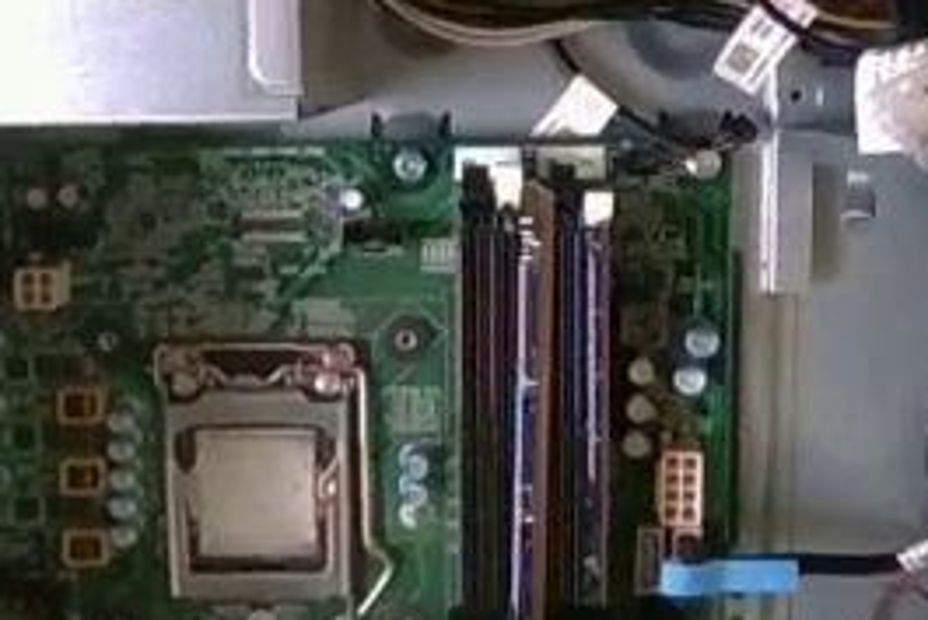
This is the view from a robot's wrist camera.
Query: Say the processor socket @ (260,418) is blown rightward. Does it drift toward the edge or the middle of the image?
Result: the middle
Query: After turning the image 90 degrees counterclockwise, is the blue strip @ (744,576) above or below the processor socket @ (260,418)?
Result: above
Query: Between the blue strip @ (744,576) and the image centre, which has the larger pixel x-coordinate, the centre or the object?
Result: the object
